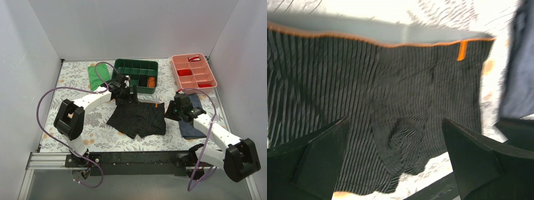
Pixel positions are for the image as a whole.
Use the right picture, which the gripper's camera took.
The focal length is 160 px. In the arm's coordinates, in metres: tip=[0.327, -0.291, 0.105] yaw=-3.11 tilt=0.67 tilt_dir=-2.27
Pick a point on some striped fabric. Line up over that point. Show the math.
Striped fabric: at (393, 83)
Spot straight below the gripper: (369, 95)
Gap right in the picture ~ 0.034 m
Gap up in the picture ~ 0.011 m
Picture right, in the arm's axes = (cos(yaw), sin(yaw)) = (cos(-3.11), sin(-3.11)) = (-1.000, -0.032)
Picture up, in the arm's axes = (-sin(yaw), cos(yaw)) = (0.032, -1.000)
Move = gap right * picture right + gap up * picture up = 0.034 * (-1.000, -0.032) + 0.011 * (0.032, -1.000) = (-0.034, -0.012) m
Goal = tip + move = (0.327, -0.291) + (-0.034, -0.012) = (0.293, -0.303) m
Length of the move = sqrt((-0.034)**2 + (-0.012)**2) = 0.036 m
Already lined up (within 0.02 m)? 0.036 >= 0.02, so no
